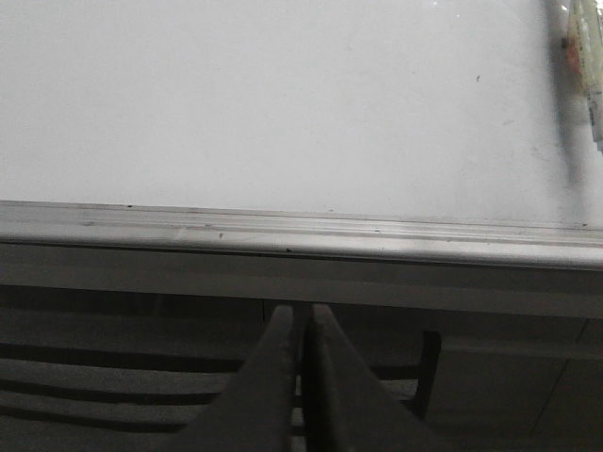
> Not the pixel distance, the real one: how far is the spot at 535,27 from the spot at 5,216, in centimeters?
approx 27.7 centimeters
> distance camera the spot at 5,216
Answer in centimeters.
Roughly 24.0 centimeters.
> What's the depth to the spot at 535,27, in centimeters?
I'd say 22.1 centimeters.
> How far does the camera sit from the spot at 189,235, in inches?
9.1 inches.
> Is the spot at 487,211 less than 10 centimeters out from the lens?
no
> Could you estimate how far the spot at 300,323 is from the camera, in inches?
Maybe 3.9 inches.
